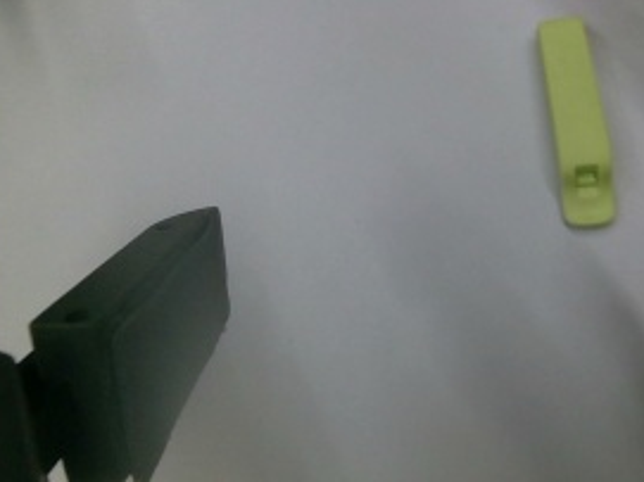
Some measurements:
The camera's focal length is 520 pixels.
1. How far is the white tabletop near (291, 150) located from the lime-green clip near (578, 119)?
9.0 centimeters.
2. Depth to the white tabletop, please.
17.0 centimeters.
3. Grasp planning: width of the lime-green clip?
1.4 centimeters.
4. From this vantage point, how far off is the lime-green clip?
13.9 centimeters.
